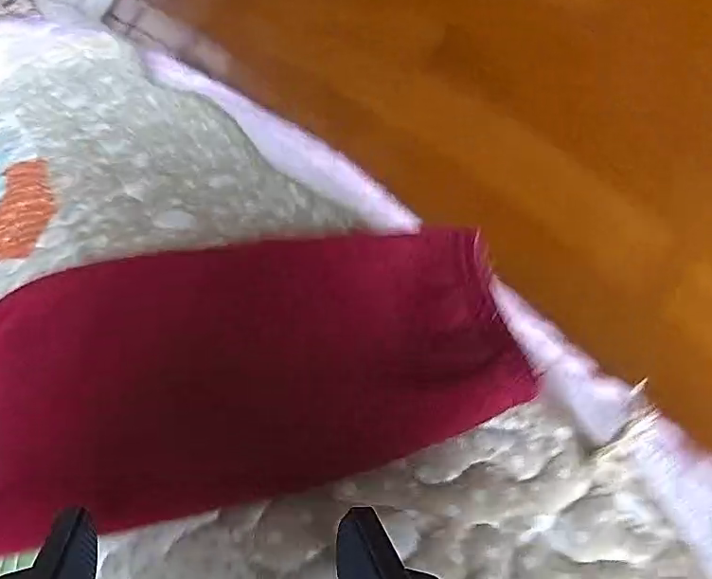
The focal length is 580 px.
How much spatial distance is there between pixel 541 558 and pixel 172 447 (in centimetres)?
11.0

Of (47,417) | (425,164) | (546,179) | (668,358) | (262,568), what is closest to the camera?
(262,568)

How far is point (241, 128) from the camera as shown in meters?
0.31

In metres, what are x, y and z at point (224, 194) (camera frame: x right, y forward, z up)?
(-0.057, 0.255, 0.043)

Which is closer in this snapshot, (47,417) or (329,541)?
(329,541)

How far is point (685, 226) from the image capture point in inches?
25.46

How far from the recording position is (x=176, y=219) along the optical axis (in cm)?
23.8

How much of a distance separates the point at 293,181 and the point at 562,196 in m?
0.57

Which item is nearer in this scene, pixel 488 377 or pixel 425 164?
pixel 488 377

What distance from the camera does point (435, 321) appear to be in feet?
0.61

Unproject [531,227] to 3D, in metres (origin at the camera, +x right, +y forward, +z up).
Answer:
(0.239, 0.762, 0.086)

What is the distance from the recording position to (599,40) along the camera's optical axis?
77.0 centimetres

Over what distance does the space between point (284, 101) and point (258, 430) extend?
105.6 centimetres

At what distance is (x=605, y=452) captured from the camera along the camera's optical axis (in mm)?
156

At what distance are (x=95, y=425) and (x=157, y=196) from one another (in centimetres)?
12.0

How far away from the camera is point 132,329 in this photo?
0.600 ft

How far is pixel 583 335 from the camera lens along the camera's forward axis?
26.95 inches

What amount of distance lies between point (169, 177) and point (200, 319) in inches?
4.07

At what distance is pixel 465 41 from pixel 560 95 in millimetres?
205

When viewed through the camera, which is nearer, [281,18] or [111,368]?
[111,368]

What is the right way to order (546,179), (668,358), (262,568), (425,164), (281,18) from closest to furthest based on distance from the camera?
1. (262,568)
2. (668,358)
3. (546,179)
4. (425,164)
5. (281,18)

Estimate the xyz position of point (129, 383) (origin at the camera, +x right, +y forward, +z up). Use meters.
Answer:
(-0.071, 0.172, -0.029)

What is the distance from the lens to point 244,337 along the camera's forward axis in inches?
7.14
